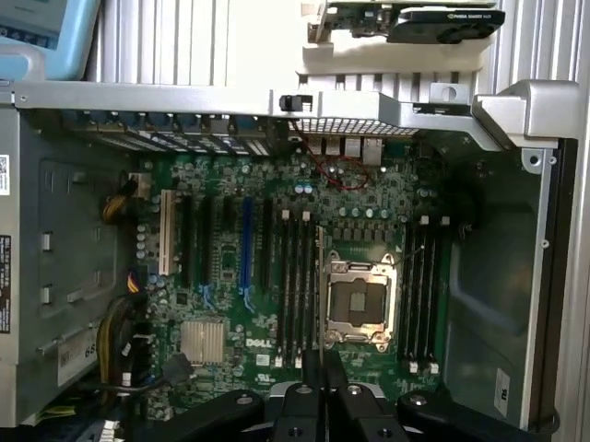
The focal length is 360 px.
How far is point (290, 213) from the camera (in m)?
0.363
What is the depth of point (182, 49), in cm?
38.1
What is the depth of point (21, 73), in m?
0.275
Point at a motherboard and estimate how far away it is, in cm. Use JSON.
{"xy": [271, 258], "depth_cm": 37.2}
